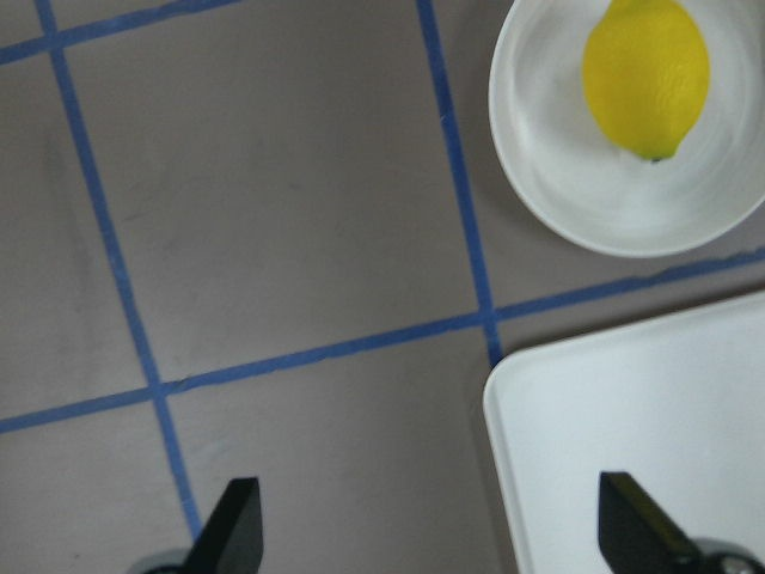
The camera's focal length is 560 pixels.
1. How far laterally do the gripper fingers have to travel to be aligned with the yellow lemon? Answer in a sentence.
Measured sideways from the fingers, the position of the yellow lemon is 0.129 metres right.
2. wrist cam: the yellow lemon above or below the jaws' center line, how far
Answer in a sentence.
The vertical component of the yellow lemon's offset from the gripper axis, in the wrist image, is 0.164 metres up.
3. Given the gripper's current pointing direction, how far ahead of the fingertips is the yellow lemon? Answer in a sentence.
Projected onto the approach axis, the distance from the fingertips to the yellow lemon comes to 0.158 metres.
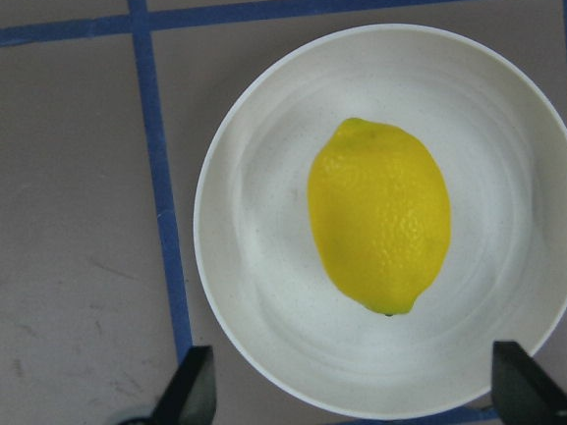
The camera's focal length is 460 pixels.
4. How far laterally do the gripper fingers have to travel to be aligned with the yellow lemon? Answer in a sentence.
Measured sideways from the fingers, the position of the yellow lemon is 0.014 metres right.
5. wrist cam: the yellow lemon above or below the jaws' center line, how far
Answer in a sentence.
The vertical component of the yellow lemon's offset from the gripper axis, in the wrist image, is 0.048 metres up.
6. Given the gripper's current pointing direction, how far ahead of the fingertips is the yellow lemon? Answer in a sentence.
Projected onto the approach axis, the distance from the fingertips to the yellow lemon comes to 0.037 metres.
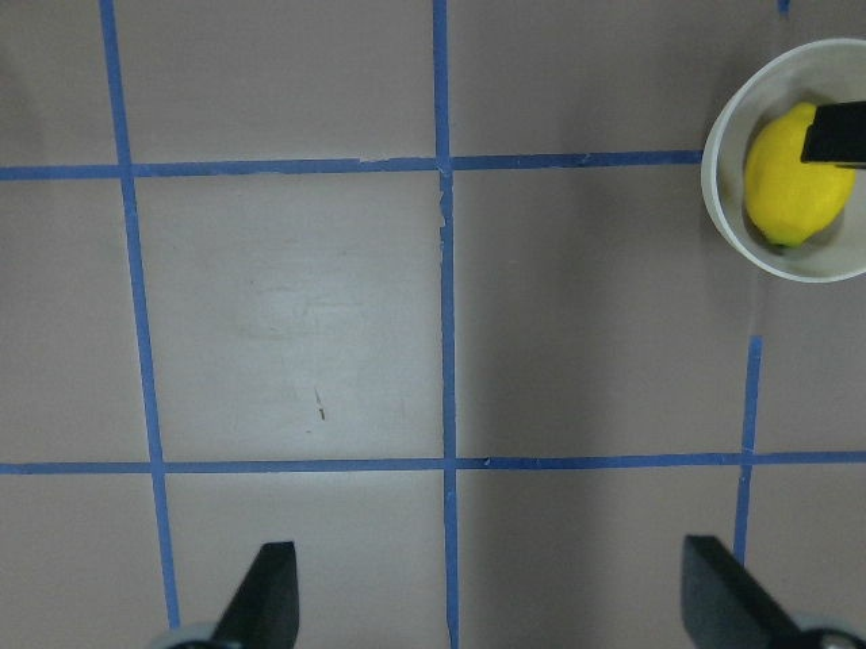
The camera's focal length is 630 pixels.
7. How far laterally do the gripper fingers have to travel to be aligned with the yellow lemon? Answer in a sentence.
Measured sideways from the fingers, the position of the yellow lemon is 0.222 metres right.
8. wrist cam: the yellow lemon above or below the jaws' center line, how far
Answer in a sentence.
The vertical component of the yellow lemon's offset from the gripper axis, in the wrist image, is 0.112 metres up.
9. Given the gripper's current pointing direction, how far ahead of the fingertips is the yellow lemon? Answer in a sentence.
Projected onto the approach axis, the distance from the fingertips to the yellow lemon comes to 0.270 metres.
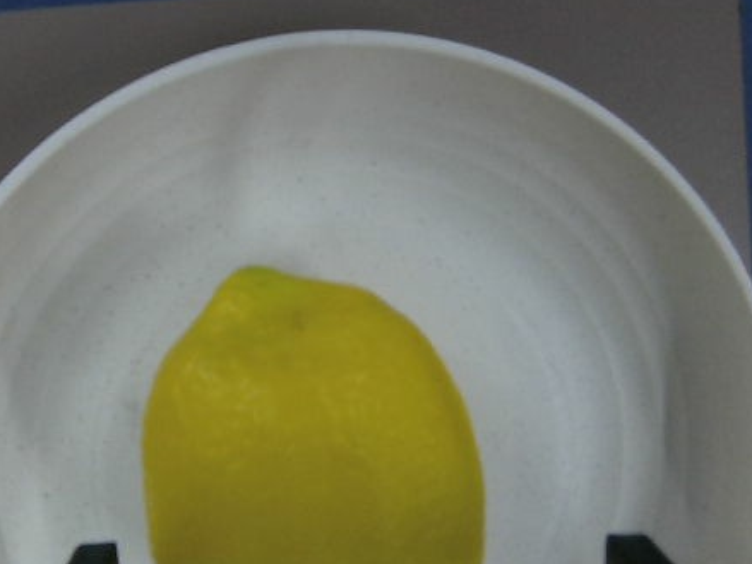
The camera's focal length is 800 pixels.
10. How far laterally do the gripper fingers have to travel to be aligned with the yellow lemon? Answer in a sentence.
Measured sideways from the fingers, the position of the yellow lemon is 0.009 metres left.
11. wrist cam: the yellow lemon above or below the jaws' center line, how far
Answer in a sentence.
The vertical component of the yellow lemon's offset from the gripper axis, in the wrist image, is 0.021 metres up.
